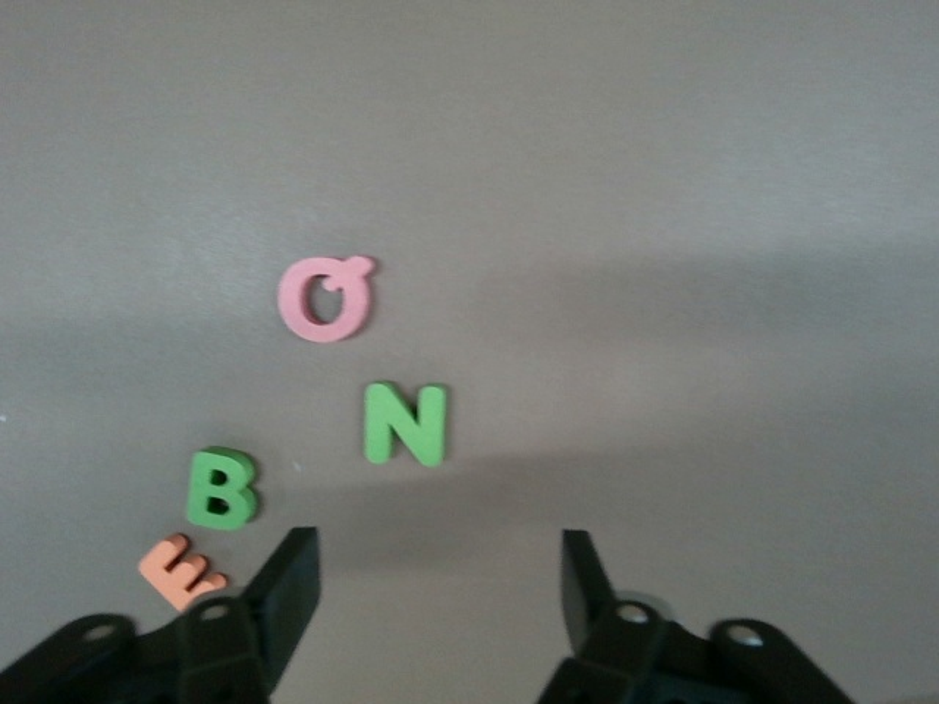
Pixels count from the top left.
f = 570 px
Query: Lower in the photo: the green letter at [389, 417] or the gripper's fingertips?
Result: the gripper's fingertips
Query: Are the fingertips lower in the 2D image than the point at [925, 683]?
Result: no
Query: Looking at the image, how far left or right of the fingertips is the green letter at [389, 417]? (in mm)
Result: left by 22
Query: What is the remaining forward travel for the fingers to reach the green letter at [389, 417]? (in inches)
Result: 2.2
